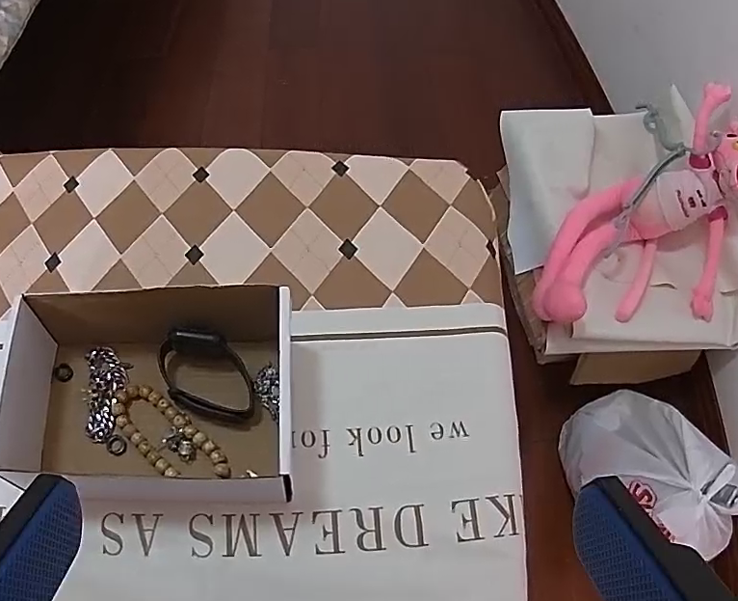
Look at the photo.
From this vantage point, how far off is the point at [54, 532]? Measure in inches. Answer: about 3.6 in
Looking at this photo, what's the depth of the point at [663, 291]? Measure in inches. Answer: about 31.0 in
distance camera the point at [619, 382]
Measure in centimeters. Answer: about 82.8 cm
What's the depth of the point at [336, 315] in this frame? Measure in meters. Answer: about 0.435 m
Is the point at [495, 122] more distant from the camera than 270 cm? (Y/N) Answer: N
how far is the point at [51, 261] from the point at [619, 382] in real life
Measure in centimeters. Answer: about 76.0 cm
